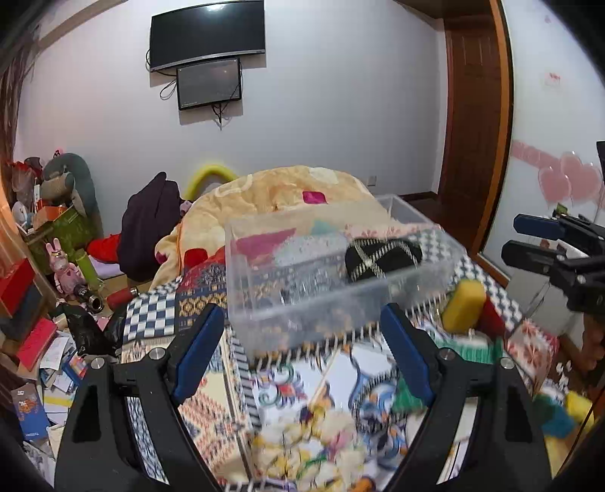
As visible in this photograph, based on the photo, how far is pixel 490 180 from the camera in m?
1.447

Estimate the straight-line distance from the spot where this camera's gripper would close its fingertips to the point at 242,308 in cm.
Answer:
7.0

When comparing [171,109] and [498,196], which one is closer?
[498,196]

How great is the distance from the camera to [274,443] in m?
0.130

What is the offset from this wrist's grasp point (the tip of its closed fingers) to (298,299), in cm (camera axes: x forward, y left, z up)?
(14.3, 0.6, -3.1)

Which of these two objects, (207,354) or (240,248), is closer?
(207,354)

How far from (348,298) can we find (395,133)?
1986 mm

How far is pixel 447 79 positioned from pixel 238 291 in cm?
256.3

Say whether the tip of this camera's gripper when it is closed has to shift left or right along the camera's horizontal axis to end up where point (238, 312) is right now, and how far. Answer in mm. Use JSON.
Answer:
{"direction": "left", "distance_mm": 50}

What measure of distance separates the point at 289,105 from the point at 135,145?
1.066 meters

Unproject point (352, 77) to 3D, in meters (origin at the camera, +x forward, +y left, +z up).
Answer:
(1.364, -0.362, 1.233)

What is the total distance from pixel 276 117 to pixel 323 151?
43.0 cm

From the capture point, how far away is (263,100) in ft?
4.219

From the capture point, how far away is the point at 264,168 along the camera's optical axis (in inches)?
60.56

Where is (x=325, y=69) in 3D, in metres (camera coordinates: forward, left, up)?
(1.282, -0.155, 1.222)

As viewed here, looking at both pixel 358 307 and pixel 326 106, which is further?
pixel 326 106

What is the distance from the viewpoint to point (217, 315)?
10.2cm

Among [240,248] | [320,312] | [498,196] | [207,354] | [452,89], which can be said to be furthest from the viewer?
[452,89]

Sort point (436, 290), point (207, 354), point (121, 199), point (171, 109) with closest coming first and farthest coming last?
point (207, 354), point (436, 290), point (171, 109), point (121, 199)

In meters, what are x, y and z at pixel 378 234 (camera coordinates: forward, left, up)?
(0.364, -0.122, 0.017)

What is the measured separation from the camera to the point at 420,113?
169.3 cm

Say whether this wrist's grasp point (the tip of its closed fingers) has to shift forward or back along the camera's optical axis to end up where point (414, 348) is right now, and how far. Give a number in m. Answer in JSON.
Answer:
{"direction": "back", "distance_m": 0.056}

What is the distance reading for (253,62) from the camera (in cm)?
112.3

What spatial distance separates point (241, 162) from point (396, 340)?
1.561 metres

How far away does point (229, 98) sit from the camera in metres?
1.149

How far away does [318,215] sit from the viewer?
0.323 metres

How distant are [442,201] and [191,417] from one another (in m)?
2.591
